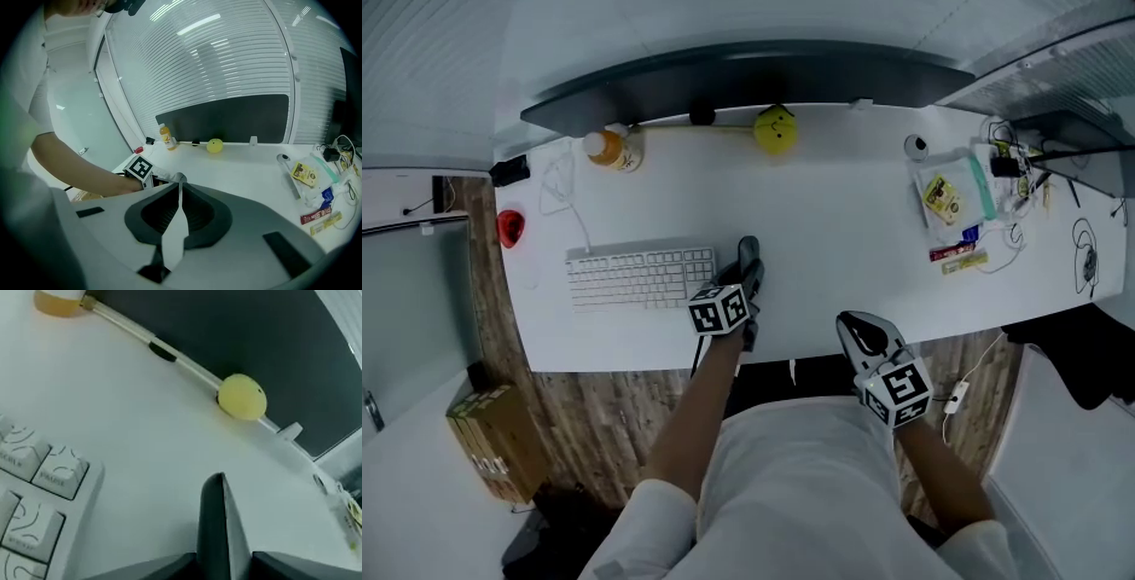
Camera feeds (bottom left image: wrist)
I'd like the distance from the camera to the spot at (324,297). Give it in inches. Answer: Approximately 9.4in.
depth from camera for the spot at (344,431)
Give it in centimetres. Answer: Approximately 38.4cm.
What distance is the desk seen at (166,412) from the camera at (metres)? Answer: Approximately 0.209m.
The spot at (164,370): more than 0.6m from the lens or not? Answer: No.
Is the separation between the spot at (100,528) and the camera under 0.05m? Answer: No.
